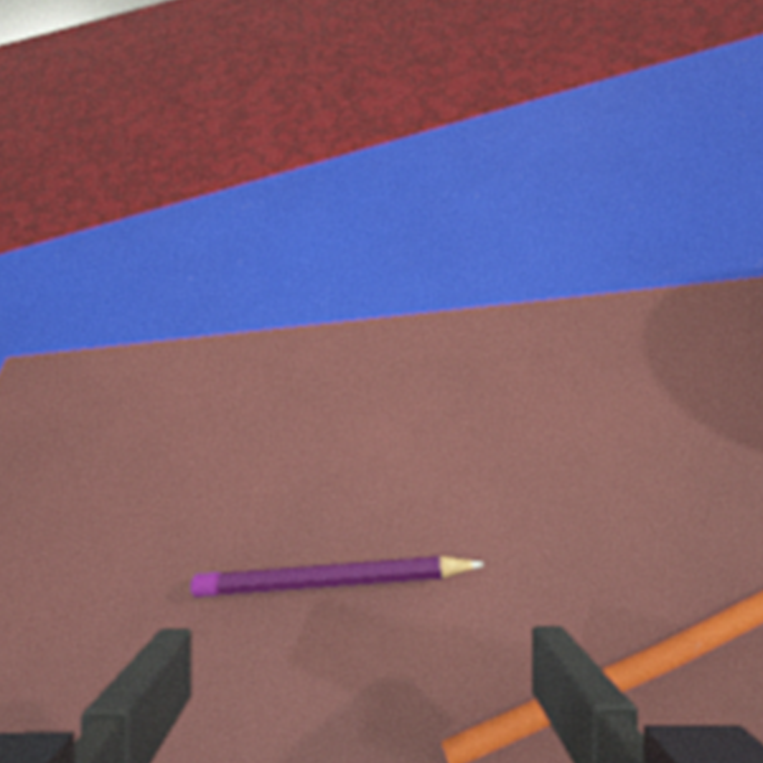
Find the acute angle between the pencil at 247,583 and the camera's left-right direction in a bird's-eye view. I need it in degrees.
3

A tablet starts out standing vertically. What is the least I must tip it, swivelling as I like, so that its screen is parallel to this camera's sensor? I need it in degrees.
53

